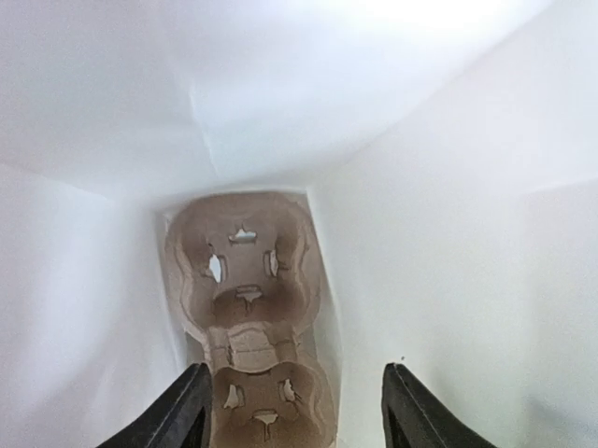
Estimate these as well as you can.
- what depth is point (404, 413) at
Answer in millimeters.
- 73 mm.
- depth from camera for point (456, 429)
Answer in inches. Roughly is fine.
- 2 in.
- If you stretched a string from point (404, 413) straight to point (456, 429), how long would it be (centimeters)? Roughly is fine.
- 2 cm.
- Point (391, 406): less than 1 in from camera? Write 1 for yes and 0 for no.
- 0
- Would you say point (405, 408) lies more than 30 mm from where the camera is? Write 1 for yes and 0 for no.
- 1
